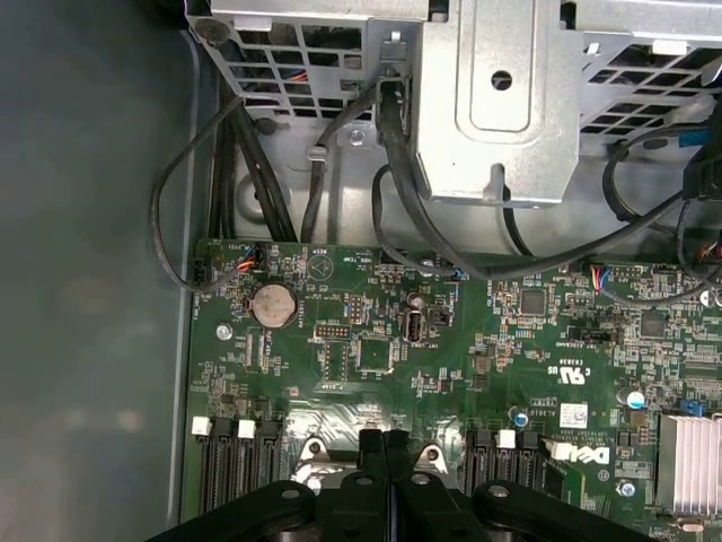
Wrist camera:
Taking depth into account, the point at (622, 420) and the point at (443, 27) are 19 cm apart.
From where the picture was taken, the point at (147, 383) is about 18 cm away.
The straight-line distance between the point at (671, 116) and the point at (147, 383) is 25 cm.
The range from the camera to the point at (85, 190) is 13 cm.
